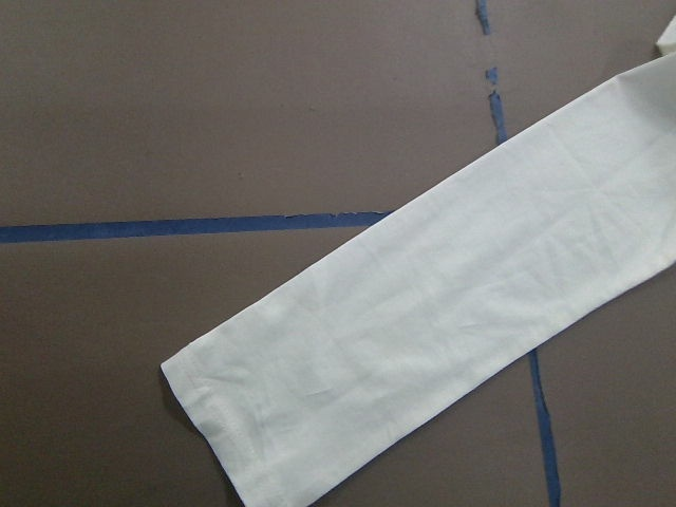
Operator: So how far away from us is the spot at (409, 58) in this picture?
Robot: About 275 mm.
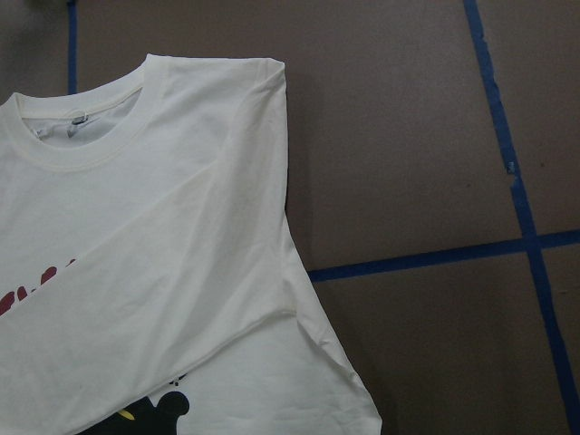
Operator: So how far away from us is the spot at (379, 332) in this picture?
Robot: About 322 mm.
